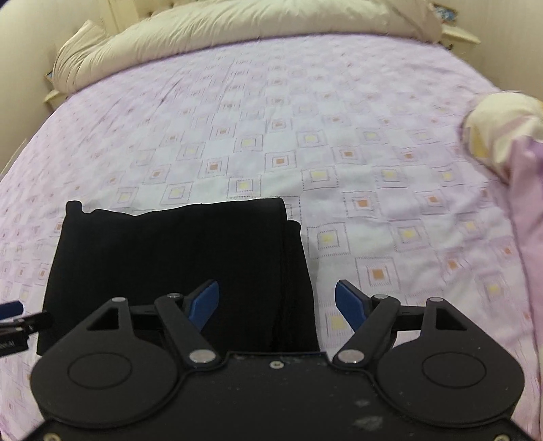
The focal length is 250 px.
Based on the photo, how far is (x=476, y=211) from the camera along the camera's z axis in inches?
9.36

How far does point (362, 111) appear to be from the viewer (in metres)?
0.37

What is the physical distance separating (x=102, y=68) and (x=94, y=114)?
0.44 metres

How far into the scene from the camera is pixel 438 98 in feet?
1.32

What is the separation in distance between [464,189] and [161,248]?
14.22 inches

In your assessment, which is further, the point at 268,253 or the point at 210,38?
the point at 210,38

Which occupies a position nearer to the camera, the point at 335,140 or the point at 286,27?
the point at 335,140

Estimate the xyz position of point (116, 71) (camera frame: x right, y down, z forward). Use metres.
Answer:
(-0.657, -0.622, 0.745)

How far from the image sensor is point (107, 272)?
0.23 meters

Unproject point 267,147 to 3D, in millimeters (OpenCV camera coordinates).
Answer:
(-14, -105, 338)

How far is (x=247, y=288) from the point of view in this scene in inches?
8.24

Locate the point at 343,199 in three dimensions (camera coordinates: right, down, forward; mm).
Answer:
(71, -26, 270)

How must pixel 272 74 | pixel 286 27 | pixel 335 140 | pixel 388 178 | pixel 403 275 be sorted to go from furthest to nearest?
pixel 286 27 → pixel 272 74 → pixel 335 140 → pixel 388 178 → pixel 403 275

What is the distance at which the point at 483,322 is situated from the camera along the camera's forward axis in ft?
0.56

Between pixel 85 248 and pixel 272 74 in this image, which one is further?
pixel 272 74

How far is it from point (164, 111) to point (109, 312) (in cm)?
48.8

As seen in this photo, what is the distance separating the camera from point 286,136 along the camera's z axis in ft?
1.14

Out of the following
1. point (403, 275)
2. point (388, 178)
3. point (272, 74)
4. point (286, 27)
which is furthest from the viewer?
point (286, 27)

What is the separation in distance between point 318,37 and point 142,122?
619mm

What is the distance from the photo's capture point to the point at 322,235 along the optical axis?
248 mm

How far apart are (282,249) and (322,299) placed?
0.184 feet

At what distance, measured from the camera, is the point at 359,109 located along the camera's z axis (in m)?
0.38

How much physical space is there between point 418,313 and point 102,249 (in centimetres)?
30.0
